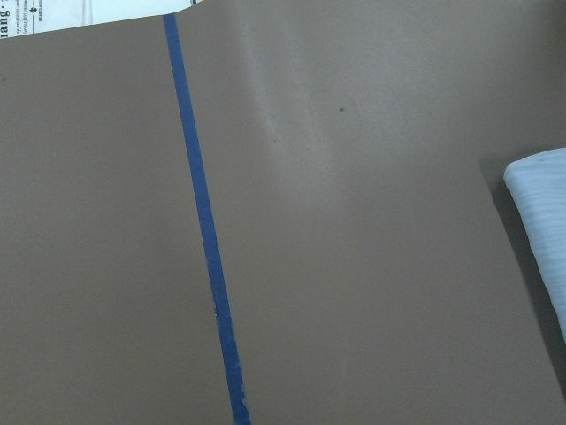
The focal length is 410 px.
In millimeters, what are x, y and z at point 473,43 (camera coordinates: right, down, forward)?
(164, -147, 353)

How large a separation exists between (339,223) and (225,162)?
97mm

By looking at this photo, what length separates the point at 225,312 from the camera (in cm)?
28.0

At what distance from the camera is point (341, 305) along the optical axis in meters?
0.285

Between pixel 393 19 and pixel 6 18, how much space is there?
1.350ft

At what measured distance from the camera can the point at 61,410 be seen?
259 millimetres

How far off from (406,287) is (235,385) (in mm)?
134

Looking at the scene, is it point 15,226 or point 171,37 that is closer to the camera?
point 15,226

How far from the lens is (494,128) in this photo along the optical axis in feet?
1.087

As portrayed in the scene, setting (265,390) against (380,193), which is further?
(380,193)

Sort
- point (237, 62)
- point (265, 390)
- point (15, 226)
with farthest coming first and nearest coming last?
point (237, 62) → point (15, 226) → point (265, 390)

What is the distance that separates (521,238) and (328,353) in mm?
168

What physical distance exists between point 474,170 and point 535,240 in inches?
2.64

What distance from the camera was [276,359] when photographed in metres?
0.273

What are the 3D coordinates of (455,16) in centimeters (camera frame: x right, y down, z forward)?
(15.1, -17.5, 36.1)

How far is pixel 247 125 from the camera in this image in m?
0.321

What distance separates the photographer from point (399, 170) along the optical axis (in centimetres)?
31.7

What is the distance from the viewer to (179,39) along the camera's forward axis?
0.339 metres

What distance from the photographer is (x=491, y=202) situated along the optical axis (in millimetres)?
313

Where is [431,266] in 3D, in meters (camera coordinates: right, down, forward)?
(0.106, 0.037, 0.296)

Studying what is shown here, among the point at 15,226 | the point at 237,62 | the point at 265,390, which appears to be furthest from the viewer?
the point at 237,62

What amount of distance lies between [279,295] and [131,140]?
0.161 metres

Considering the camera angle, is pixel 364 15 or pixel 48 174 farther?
pixel 364 15
